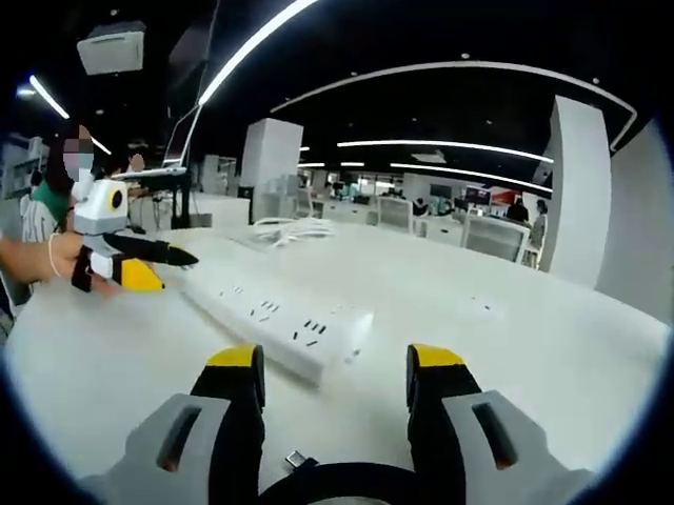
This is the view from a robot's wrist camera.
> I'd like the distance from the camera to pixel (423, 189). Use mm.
around 4870 mm
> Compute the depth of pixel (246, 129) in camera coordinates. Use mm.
around 4524 mm
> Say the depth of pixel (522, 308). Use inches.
around 10.6 in
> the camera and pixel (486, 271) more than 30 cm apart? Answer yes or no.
yes
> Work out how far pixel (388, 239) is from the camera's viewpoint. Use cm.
around 73.1 cm
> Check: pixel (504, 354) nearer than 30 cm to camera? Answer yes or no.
yes
